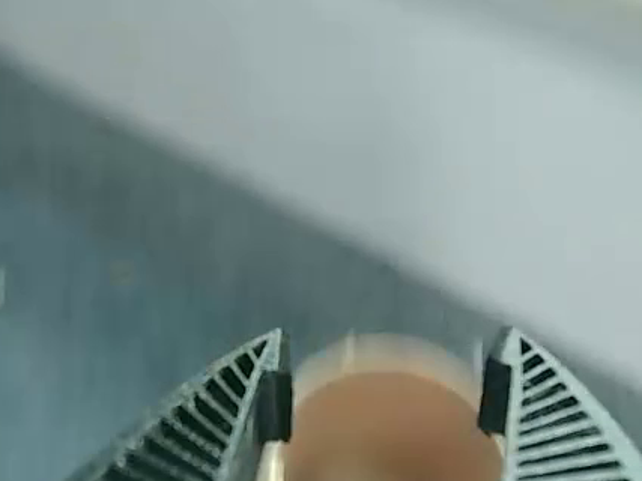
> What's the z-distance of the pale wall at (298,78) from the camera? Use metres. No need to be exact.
0.50 m
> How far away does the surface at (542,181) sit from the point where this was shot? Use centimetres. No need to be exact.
44 cm
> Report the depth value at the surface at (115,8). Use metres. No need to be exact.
0.56 m
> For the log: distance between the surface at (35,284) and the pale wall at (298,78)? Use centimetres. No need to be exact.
23 cm
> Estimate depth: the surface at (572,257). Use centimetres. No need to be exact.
46 cm
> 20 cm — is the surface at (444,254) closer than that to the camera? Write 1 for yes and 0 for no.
0
